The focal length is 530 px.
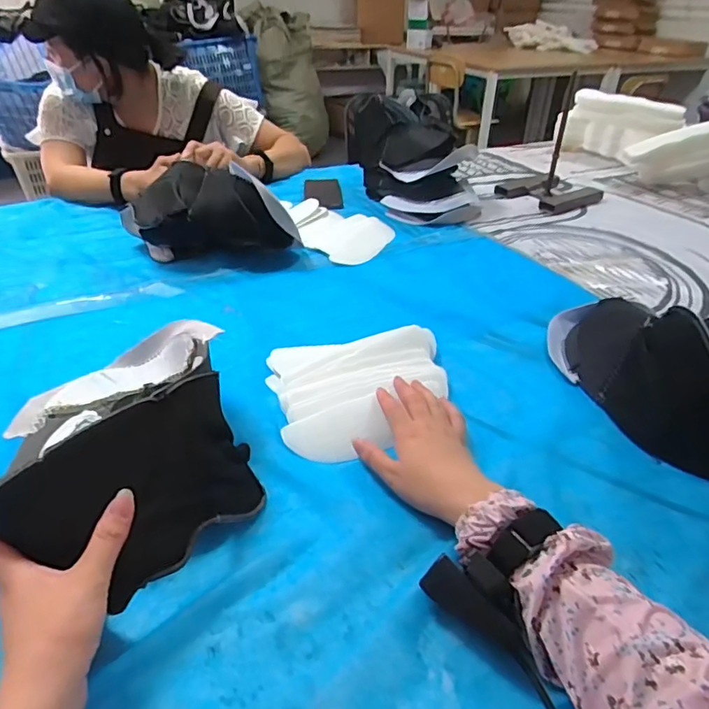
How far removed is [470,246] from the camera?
878 mm

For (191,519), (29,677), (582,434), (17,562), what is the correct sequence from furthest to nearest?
(582,434)
(191,519)
(17,562)
(29,677)

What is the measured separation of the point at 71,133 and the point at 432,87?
201.8cm

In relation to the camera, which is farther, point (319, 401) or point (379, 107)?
point (379, 107)

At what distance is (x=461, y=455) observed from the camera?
0.47m

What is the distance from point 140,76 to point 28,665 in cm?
114.4

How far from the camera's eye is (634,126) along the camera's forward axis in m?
1.15

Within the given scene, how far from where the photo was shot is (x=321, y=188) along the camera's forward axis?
3.679ft

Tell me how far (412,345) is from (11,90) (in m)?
2.53

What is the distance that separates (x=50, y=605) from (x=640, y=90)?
254.1cm

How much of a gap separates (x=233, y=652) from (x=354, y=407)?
0.804ft

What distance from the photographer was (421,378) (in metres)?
0.57

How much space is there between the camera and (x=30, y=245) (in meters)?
0.87

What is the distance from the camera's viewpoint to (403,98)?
103.2cm

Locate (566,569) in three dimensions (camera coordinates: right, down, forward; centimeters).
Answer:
(14.1, 14.3, 35.2)

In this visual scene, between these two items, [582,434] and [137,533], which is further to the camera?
[582,434]

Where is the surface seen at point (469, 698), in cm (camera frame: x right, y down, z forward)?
(7.2, 21.6, 33.4)

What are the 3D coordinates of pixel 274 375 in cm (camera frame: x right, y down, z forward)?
(-9.0, 2.3, 59.9)

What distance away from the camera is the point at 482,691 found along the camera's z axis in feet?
1.12

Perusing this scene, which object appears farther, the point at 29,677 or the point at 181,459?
the point at 181,459

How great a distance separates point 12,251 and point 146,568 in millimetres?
701

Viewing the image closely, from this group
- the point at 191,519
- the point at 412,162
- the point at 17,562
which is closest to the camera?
the point at 17,562

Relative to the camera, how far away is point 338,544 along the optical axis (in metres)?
0.42
